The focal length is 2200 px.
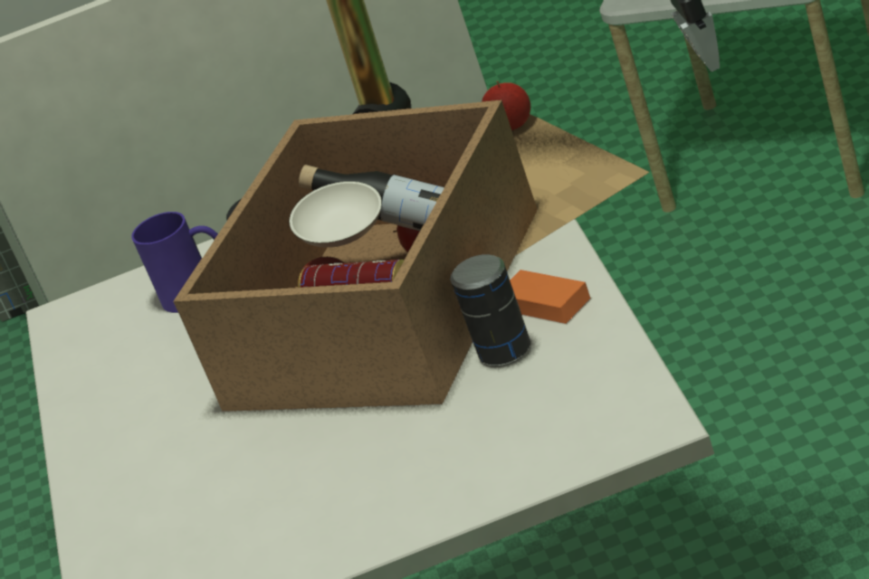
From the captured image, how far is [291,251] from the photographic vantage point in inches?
112.75

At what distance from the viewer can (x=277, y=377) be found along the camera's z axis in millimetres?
2643

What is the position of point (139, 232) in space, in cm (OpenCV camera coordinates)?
(-39.2, -7.5, 292.8)

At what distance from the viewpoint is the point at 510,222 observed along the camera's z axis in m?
2.792

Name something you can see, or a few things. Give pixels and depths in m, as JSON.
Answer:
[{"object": "can", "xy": [491, 309], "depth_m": 2.562}, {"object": "bowl", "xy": [336, 214], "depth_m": 2.763}]

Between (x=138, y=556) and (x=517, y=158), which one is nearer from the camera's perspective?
(x=138, y=556)

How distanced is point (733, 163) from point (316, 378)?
6.598 ft

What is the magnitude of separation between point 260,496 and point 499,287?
368mm

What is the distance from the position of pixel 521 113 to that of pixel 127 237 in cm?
71.6

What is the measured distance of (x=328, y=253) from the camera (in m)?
2.940

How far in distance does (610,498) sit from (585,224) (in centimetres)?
87.5

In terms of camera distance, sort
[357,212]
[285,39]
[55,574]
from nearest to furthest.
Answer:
[357,212], [285,39], [55,574]

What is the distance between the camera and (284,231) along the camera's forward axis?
2.849 meters

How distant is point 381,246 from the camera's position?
291.4cm

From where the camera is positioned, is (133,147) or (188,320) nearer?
(188,320)

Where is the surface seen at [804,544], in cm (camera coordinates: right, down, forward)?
(58.3, 40.1, 346.5)

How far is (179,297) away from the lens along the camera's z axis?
2.625 m

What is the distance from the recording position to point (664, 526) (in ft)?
11.808
